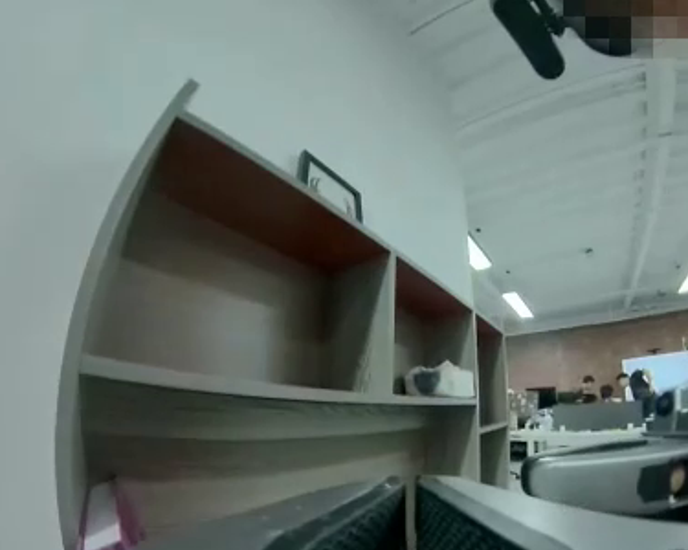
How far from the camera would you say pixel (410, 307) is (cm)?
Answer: Around 59.6 cm.
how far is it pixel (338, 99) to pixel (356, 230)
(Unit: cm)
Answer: It's about 48.0 cm.
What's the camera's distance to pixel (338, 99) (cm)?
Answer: It's roughly 66.2 cm from the lens.
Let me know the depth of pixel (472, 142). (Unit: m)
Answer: It's roughly 1.905 m from the lens.
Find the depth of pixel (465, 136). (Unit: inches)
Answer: Roughly 74.3 in.
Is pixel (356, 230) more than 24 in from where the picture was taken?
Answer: No
